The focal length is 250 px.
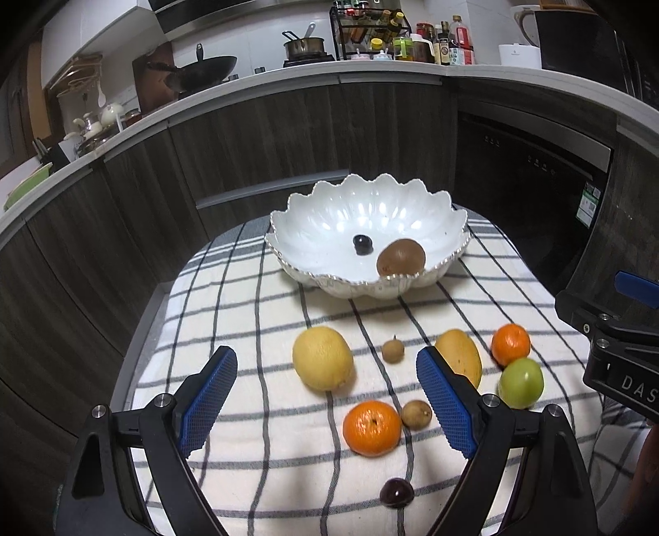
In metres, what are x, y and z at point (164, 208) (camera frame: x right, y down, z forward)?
(-0.636, -0.282, 0.825)

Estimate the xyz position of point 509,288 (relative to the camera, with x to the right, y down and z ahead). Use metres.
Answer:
(0.254, 0.011, 0.286)

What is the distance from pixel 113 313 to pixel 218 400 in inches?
40.18

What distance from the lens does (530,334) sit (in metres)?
0.228

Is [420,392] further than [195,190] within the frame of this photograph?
No

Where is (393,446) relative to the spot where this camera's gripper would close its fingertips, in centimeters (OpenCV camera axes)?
(5.4, 9.7, 3.5)

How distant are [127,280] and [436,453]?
3.850 feet

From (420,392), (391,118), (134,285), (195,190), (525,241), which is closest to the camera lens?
(420,392)

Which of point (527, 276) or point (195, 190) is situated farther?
point (195, 190)

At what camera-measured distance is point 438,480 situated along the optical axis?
14.5 cm

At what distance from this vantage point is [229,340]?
28.9 cm

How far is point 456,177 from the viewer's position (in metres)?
0.809

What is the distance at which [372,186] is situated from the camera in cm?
43.9

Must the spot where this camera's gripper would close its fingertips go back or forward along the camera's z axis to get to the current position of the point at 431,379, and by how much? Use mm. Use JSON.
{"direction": "back", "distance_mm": 37}

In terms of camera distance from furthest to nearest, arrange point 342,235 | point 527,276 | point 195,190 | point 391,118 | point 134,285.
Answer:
point 134,285 → point 195,190 → point 391,118 → point 342,235 → point 527,276

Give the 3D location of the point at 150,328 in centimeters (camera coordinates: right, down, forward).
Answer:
(-82.3, 22.3, 96.3)

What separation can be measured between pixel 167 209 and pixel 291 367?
0.902 meters

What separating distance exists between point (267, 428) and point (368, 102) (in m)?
0.867

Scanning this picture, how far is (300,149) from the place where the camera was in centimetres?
76.1

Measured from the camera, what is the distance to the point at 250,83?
57.2 cm

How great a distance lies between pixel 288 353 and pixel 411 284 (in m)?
0.152

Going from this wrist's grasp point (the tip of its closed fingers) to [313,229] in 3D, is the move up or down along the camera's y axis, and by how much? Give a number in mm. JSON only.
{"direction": "up", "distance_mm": 119}

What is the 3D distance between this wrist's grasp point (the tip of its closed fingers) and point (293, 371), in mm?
138

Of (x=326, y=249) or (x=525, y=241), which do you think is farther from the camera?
(x=525, y=241)

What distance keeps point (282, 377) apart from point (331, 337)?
7.6cm

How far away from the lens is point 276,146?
0.745 meters

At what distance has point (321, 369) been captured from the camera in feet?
0.666
